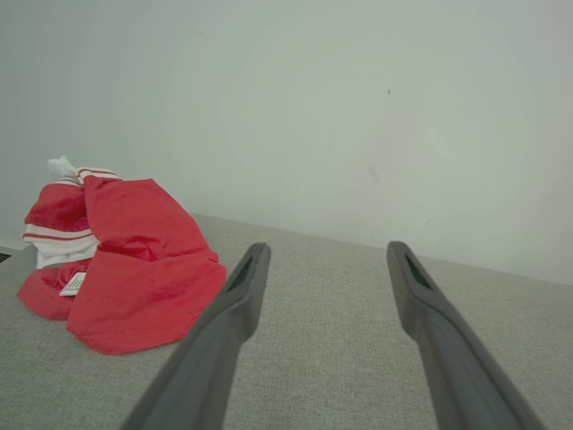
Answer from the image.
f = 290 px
pixel (285,248) range from camera ... 15 inches
pixel (0,243) range from camera ... 30 inches
pixel (157,340) range from camera ... 9 inches
pixel (478,31) range from camera ... 19 inches
pixel (9,313) range from camera ... 10 inches
pixel (167,273) range from camera ... 10 inches
